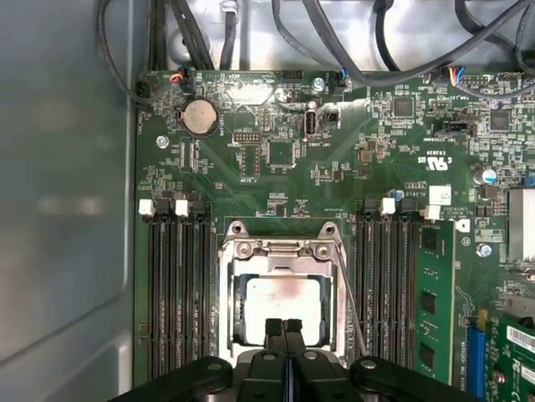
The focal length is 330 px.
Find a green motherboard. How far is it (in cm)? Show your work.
Location: (411, 167)
Edge pixels: (136, 226), (508, 232)
Size in the image = sqrt((508 - 136)^2 + (232 - 226)^2) = 372 px
Real size ≈ 22.4 cm
Depth = focal length * real size / size in the image = 330 * 22.4 / 372 = 19.9 cm
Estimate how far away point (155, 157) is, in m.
0.20
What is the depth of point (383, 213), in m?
0.18
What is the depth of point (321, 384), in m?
0.09
